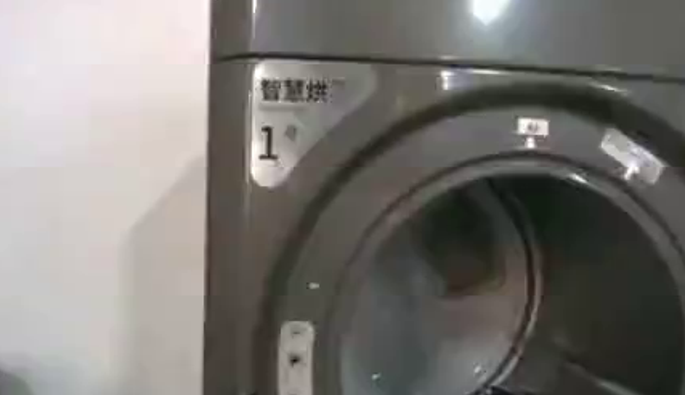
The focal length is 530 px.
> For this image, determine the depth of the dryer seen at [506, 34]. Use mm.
Approximately 209 mm.
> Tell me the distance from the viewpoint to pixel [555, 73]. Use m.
Approximately 0.211 m.
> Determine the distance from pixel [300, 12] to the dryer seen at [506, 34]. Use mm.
Approximately 79 mm.
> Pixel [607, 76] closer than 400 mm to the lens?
Yep.
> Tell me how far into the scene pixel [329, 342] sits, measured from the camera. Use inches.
Approximately 7.6 in.
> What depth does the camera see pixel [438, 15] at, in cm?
Approximately 20.6 cm.
